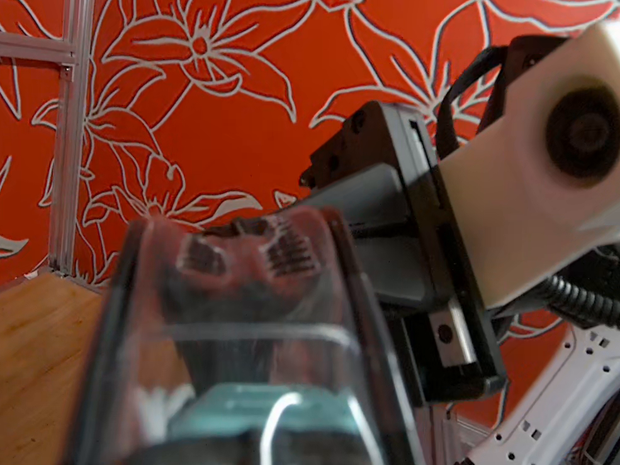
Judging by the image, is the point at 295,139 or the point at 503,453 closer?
the point at 503,453

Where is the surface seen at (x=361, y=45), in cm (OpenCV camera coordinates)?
(7.5, -26.5, 64.4)

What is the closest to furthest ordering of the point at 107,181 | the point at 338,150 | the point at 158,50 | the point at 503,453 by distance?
the point at 338,150 → the point at 503,453 → the point at 158,50 → the point at 107,181

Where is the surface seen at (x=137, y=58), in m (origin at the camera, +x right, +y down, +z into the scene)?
(-0.310, -0.294, 0.726)

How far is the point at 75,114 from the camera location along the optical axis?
76.3 cm

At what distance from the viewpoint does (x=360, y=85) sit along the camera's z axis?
65.8 centimetres

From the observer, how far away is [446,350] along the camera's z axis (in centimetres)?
14.9

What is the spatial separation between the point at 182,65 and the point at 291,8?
20.7 centimetres

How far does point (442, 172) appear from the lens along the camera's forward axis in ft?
0.505

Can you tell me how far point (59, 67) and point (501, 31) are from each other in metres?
0.726

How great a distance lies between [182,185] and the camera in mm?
767

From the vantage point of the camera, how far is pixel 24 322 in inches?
25.34

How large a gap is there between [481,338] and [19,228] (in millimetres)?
847

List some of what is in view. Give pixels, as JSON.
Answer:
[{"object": "pouch", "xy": [232, 356]}, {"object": "adapter", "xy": [248, 406]}]

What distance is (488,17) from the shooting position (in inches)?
23.71

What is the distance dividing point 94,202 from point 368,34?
596mm

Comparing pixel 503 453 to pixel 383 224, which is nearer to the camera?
pixel 383 224

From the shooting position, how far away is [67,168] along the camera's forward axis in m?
0.790
